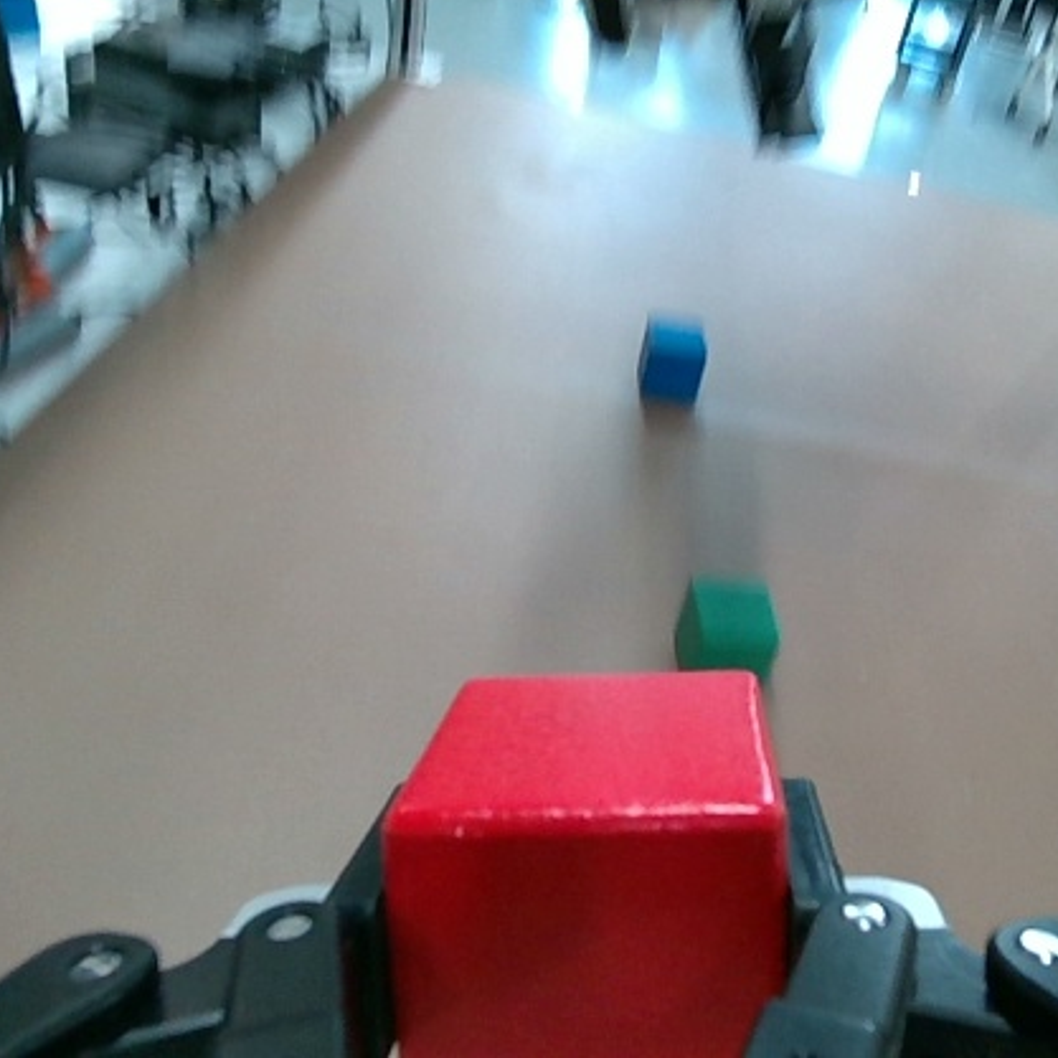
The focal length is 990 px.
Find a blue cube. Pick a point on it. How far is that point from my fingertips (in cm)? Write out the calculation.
Where the fingertips would meet: at (606, 832), depth ≈ 16.4 cm
Blue cube: at (671, 359), depth ≈ 83.0 cm
Forward = object depth − fingertip depth = 83.0 − 16.4 = 66.6 cm
Right of the fingertips ≈ 1.3 cm
Down from the fingertips ≈ -14.8 cm
Straight-line distance = √(forward² + right² + down²) = √(66.6² + 1.3² + (-14.8)²) = 68.2 cm
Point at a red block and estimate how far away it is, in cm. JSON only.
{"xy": [584, 858], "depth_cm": 12.2}
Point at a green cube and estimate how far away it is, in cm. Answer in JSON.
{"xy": [729, 625], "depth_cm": 58.2}
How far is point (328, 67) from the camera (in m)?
1.297
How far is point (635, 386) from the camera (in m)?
0.865
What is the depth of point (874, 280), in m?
1.189
